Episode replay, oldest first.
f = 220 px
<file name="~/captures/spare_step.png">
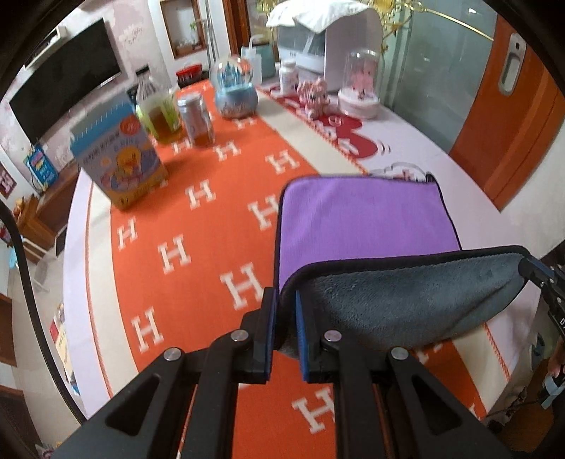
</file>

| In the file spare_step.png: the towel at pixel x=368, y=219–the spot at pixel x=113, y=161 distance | 16 in. |
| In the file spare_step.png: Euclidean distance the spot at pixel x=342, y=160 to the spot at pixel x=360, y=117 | 7 in. |
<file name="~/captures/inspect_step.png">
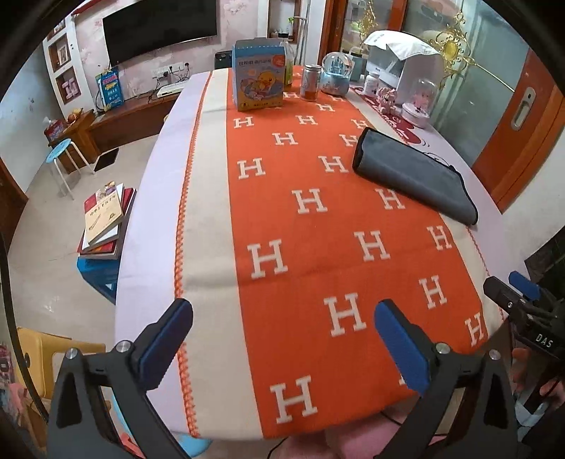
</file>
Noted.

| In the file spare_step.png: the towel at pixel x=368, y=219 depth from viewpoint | 11 in. |
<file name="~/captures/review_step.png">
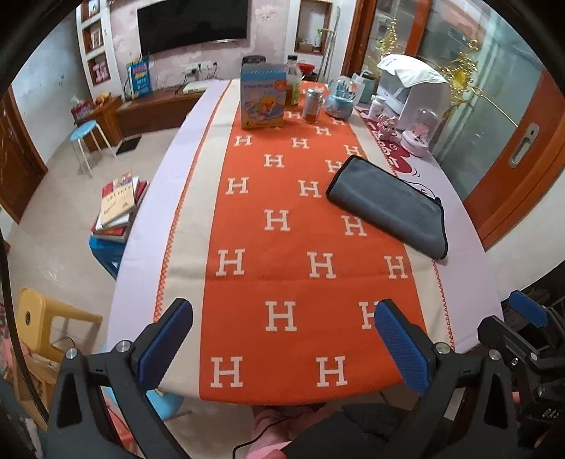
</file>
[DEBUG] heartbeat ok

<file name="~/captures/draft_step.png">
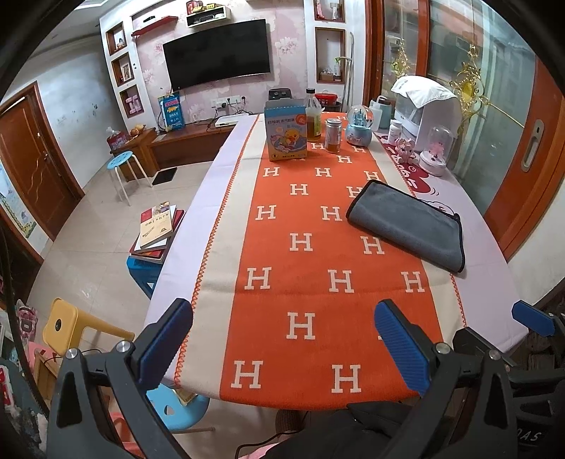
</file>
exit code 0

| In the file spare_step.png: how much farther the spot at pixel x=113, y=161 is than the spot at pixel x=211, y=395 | 8 in. |
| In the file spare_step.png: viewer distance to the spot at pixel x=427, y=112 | 18 in. |
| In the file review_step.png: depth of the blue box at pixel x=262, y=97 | 19 in. |
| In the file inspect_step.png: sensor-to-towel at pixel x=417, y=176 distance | 14 in. |
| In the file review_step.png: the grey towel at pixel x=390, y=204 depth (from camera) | 17 in. |
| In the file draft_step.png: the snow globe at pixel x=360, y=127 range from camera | 26 in. |
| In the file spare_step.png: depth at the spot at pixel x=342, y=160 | 14 in. |
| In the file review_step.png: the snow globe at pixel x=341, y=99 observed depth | 23 in. |
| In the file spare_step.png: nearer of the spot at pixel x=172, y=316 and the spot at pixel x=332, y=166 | The spot at pixel x=172, y=316. |
